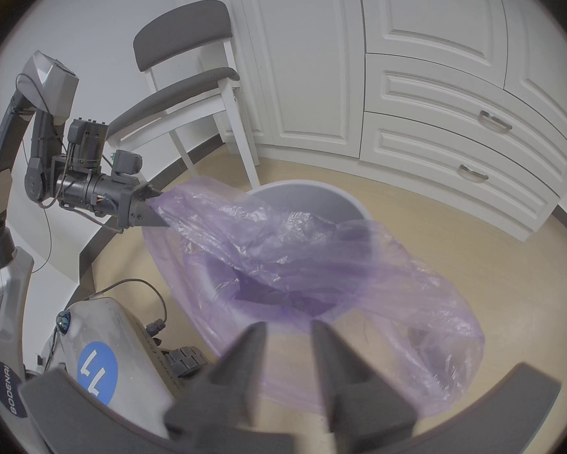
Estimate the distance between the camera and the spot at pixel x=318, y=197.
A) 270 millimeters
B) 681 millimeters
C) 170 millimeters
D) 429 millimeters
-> A
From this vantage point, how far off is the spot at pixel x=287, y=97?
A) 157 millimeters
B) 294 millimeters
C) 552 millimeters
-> C
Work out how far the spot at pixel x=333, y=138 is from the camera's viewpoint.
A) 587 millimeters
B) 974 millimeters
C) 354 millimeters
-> A
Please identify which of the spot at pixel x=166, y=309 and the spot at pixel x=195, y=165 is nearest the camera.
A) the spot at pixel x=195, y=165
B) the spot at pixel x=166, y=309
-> B
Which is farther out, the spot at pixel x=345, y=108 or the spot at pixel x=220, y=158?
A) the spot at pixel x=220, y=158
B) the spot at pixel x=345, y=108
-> A
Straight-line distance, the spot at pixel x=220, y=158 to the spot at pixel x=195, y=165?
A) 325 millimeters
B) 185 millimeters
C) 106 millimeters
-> B
